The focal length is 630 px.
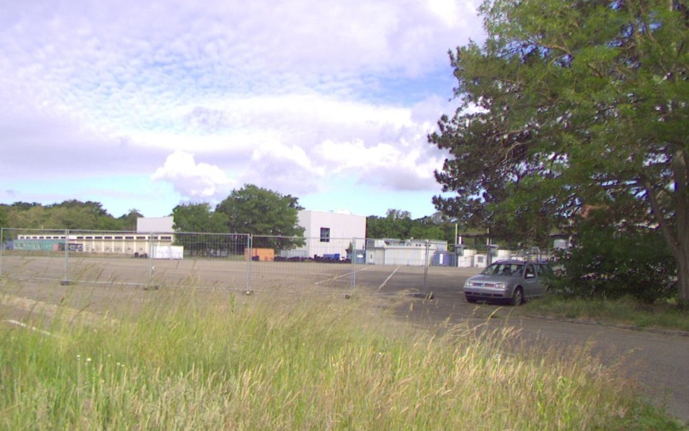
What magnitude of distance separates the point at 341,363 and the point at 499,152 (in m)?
20.6

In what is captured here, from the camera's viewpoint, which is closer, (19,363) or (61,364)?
(19,363)

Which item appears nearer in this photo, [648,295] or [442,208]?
[648,295]

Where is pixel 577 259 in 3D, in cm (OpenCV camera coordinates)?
(681, 134, 1992)

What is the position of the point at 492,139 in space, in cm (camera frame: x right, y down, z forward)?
(610, -302, 2814)

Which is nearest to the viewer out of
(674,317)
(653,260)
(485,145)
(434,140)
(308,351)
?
(308,351)

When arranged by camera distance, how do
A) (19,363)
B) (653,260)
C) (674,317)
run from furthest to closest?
1. (653,260)
2. (674,317)
3. (19,363)

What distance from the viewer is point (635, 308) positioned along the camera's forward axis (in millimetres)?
16687

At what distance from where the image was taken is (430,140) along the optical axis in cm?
2719

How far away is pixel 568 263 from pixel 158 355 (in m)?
17.5

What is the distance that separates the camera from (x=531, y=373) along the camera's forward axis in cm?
669

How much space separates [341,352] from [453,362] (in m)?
1.40

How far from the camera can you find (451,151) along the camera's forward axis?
84.6 ft

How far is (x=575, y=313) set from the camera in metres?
17.2

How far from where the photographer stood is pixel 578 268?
19485 mm

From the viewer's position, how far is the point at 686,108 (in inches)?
622

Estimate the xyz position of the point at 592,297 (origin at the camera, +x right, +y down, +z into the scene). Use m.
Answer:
(6.96, 2.31, 19.07)

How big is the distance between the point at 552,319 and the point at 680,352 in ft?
18.4

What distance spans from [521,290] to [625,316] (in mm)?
4908

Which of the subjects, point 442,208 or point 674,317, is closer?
point 674,317

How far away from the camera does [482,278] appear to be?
21.3m

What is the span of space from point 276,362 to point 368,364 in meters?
0.96

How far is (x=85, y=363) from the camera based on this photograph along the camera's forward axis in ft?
16.5
